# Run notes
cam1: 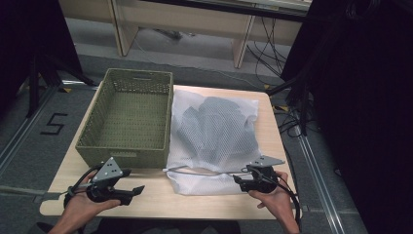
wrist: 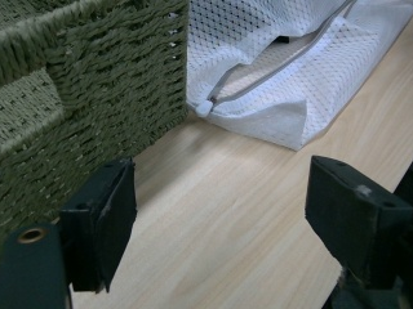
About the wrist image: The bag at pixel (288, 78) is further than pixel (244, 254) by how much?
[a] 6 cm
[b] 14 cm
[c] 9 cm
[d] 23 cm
[c]
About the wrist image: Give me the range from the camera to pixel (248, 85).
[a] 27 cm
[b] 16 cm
[a]
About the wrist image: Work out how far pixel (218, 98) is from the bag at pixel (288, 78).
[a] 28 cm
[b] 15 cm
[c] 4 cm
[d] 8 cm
[d]
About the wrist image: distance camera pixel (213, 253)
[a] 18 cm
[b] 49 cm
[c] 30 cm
[a]
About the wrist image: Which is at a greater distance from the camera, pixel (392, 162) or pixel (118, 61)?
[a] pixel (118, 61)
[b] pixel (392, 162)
[b]
